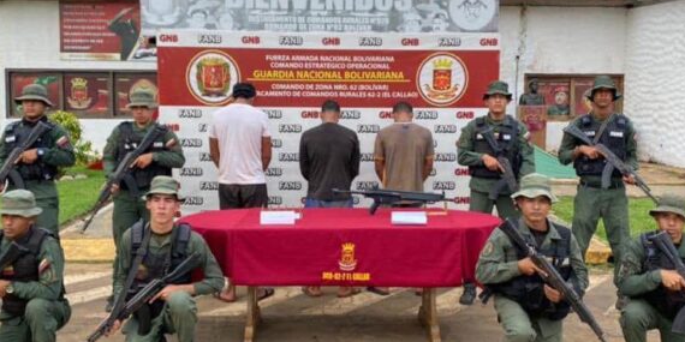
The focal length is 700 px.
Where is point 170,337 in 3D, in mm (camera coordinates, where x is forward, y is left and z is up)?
(5688, 1402, -1357)

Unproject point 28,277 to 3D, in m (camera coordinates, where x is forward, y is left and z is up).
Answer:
(4.68, 2.11, -0.72)

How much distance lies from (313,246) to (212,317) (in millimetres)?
1614

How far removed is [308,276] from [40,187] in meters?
2.85

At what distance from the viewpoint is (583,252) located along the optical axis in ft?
22.5

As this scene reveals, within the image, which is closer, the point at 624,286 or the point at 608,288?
the point at 624,286

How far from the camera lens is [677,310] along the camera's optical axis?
15.4 ft

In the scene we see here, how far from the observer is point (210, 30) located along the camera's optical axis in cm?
793

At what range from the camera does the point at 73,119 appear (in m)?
15.6

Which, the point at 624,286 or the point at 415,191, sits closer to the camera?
the point at 624,286

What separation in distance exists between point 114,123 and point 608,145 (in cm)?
1427

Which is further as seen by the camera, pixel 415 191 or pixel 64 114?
pixel 64 114

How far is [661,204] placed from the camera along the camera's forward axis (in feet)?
15.5

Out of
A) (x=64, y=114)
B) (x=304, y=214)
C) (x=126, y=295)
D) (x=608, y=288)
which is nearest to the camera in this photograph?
(x=126, y=295)

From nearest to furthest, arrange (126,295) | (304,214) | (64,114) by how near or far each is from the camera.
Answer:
1. (126,295)
2. (304,214)
3. (64,114)

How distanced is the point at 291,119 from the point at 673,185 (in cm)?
954

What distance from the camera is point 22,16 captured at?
1753cm

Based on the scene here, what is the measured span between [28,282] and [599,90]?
5.02 m

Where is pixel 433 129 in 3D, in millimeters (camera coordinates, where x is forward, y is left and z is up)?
(7998, -1033, 480)

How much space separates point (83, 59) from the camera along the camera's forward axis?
701 inches

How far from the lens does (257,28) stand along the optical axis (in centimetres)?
872

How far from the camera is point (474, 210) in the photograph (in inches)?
272

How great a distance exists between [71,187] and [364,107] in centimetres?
756
